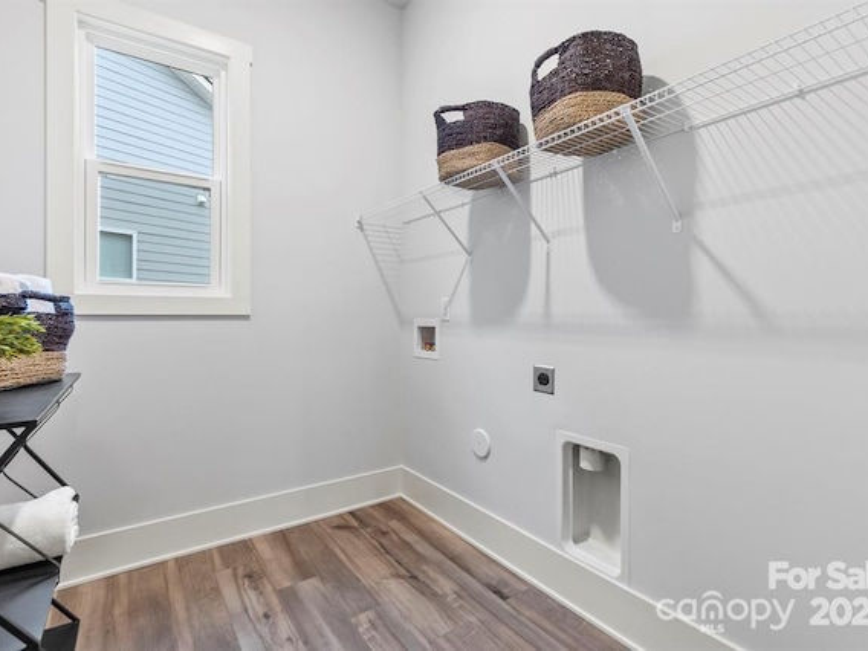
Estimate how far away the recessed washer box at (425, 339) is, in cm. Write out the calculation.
Opposite edges: (427, 318), (427, 358)
Real size ≈ 20.6 cm
Size in pixels = 358 − 318 = 40 px
Focal length ≈ 450 px
Depth = focal length × real size ÷ size in pixels = 450 × 20.6 ÷ 40 = 231.8 cm
